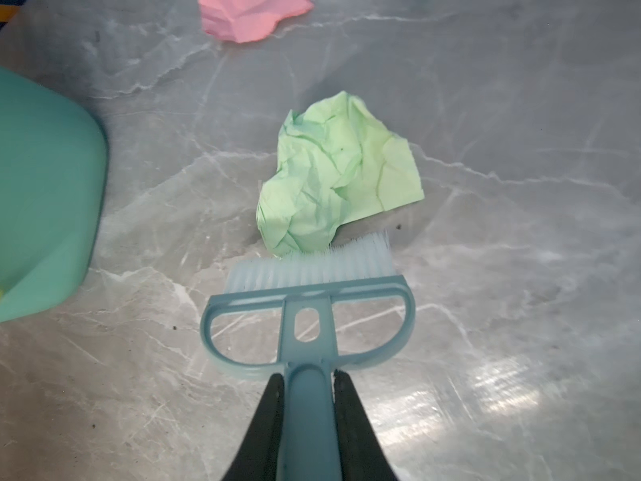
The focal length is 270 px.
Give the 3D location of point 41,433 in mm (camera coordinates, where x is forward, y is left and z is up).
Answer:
(265, 281, -182)

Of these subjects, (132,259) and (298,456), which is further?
(132,259)

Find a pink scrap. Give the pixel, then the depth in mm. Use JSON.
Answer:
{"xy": [251, 17], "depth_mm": 193}

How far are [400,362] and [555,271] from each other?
101 mm

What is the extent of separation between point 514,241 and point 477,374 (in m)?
0.08

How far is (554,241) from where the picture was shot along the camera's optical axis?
15.6 cm

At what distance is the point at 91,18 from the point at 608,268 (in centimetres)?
43.1

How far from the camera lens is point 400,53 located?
173 mm

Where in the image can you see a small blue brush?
[309, 299]

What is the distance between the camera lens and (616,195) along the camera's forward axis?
0.15 meters

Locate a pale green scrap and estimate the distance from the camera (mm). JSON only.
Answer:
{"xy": [333, 183], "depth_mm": 176}

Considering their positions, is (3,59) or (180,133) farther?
(3,59)

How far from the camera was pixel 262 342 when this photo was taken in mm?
202

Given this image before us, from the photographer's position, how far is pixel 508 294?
0.16 meters

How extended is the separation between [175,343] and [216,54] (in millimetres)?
221

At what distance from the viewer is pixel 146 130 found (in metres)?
0.23

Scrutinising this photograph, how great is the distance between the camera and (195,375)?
0.712 ft

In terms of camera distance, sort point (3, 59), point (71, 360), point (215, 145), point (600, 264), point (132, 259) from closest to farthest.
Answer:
point (600, 264), point (215, 145), point (132, 259), point (71, 360), point (3, 59)

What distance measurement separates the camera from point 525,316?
0.16 metres

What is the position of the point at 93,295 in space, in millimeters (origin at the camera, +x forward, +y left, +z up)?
(243, 211, -48)
